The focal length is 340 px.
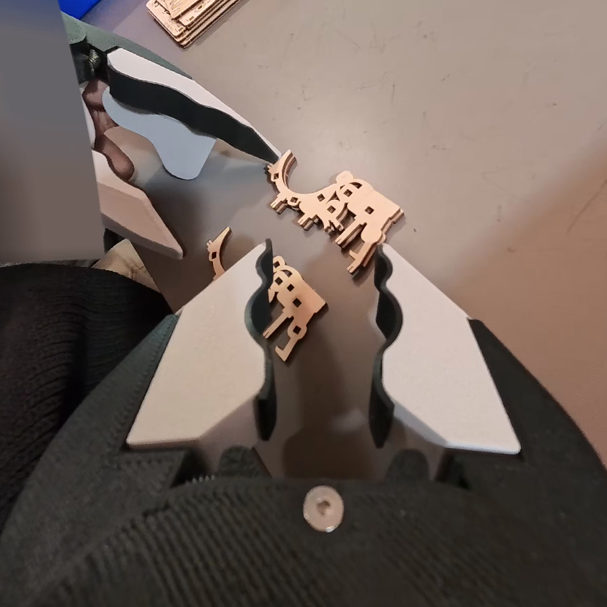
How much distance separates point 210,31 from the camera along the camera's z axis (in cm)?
27.6

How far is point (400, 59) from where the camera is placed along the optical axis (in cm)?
18.5

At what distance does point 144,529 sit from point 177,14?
0.364m

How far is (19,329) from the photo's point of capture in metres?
0.195

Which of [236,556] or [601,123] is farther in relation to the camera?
[601,123]

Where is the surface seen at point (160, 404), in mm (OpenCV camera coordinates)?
(-28, 20, 73)

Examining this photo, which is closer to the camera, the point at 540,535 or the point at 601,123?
the point at 540,535

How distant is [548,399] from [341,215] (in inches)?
4.81

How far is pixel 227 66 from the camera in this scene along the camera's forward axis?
0.821 feet

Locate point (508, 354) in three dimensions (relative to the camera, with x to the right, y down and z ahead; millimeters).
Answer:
(50, 12, 79)

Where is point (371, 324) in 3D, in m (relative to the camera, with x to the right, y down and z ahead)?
(0.031, 0.008, 0.150)

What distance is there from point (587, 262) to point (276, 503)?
140mm

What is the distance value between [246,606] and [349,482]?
0.019 m

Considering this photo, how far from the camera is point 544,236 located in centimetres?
13.0

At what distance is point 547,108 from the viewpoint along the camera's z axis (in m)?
0.143

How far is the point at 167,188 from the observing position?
234 mm

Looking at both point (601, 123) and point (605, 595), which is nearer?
point (605, 595)

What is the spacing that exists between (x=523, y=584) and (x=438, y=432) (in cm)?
2.4

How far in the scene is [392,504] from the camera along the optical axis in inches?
2.06

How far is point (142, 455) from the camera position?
0.066 meters

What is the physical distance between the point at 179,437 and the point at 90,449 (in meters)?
0.015
